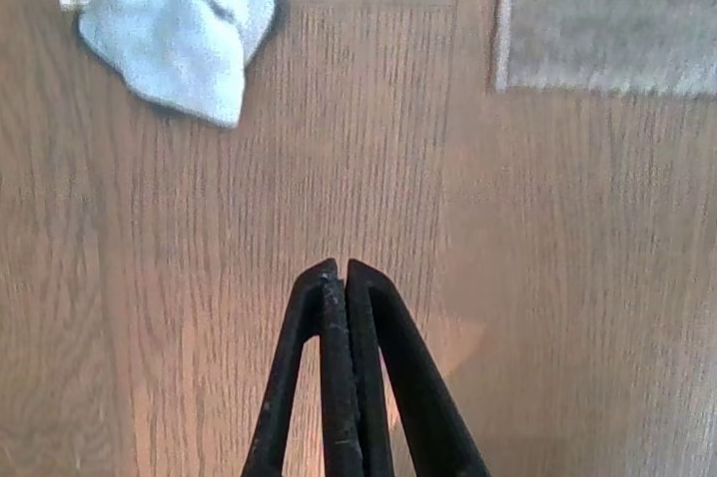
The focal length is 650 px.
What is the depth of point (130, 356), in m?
0.52
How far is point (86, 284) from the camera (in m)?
0.50
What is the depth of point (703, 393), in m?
0.53
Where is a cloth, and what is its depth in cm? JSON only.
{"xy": [181, 9], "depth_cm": 39.0}
